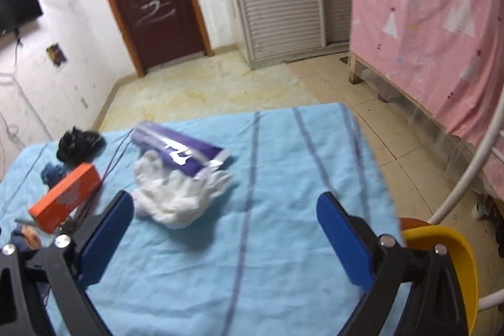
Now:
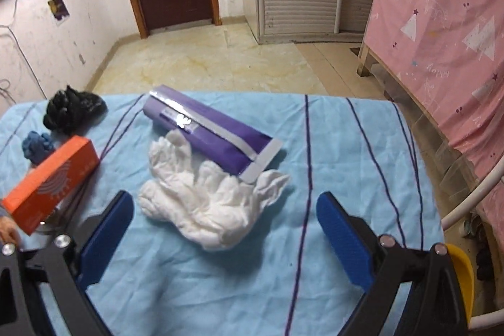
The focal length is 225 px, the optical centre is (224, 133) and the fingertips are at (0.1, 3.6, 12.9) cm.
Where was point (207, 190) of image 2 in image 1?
[172, 188]
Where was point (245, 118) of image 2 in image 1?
[206, 137]
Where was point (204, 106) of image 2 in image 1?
[174, 131]
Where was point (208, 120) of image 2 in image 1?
[174, 141]
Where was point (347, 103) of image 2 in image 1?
[292, 112]
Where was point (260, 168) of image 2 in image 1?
[211, 170]
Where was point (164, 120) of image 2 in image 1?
[145, 146]
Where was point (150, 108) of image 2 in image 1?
[136, 138]
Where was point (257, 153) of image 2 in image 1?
[210, 160]
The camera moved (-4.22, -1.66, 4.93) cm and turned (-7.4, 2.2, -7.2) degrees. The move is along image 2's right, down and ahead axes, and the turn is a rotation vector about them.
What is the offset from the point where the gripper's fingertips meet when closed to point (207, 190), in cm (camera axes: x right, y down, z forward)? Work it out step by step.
In image 1: (172, 188)
Lens distortion: small
Without the rotation = (172, 188) rotated by (7.4, -2.2, 7.2) degrees = (159, 151)
Disparity in x = 159 − 207 = -48 px
Pixels from centre = 159 − 224 = -65 px
Depth = (focal length × move right − pixels from centre × move ahead) ÷ disparity = (225 × (-4.22) − (-65) × 4.93) ÷ (-48) = (-949.5 − (-320.45)) ÷ (-48) = -629.05 ÷ (-48) = 13.1 cm
Right of the camera = (x − centre x) × depth ÷ focal length = (207 − 224) × 13.1 ÷ 225 = -1.0 cm
Down from the camera = (y − centre y) × depth ÷ focal length = (190 − 133) × 13.1 ÷ 225 = 3.3 cm
From the fingertips = (right, down, depth) − fingertips = (-1.0, 3.3, 13.1) − (0.1, 3.6, 12.9) = (-1.1, -0.3, 0.2) cm
Is that point where the fingertips would close? yes
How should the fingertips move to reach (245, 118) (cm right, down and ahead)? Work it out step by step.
In image 1: (206, 137)
Lens distortion: small
Without the rotation = (206, 137) rotated by (7.4, -2.2, 7.2) degrees = (199, 105)
Disparity in x = 199 − 245 = -46 px
Pixels from centre = 199 − 224 = -25 px
Depth = (focal length × move right − pixels from centre × move ahead) ÷ disparity = (225 × (-4.22) − (-25) × 4.93) ÷ (-46) = (-949.5 − (-123.25)) ÷ (-46) = -826.25 ÷ (-46) = 18.0 cm
Right of the camera = (x − centre x) × depth ÷ focal length = (245 − 224) × 18.0 ÷ 225 = 1.7 cm
Down from the camera = (y − centre y) × depth ÷ focal length = (118 − 133) × 18.0 ÷ 225 = -1.2 cm
From the fingertips = (right, down, depth) − fingertips = (1.7, -1.2, 18.0) − (0.1, 3.6, 12.9) = (1.6, -4.8, 5.1) cm
Is that point where the fingertips would close? no
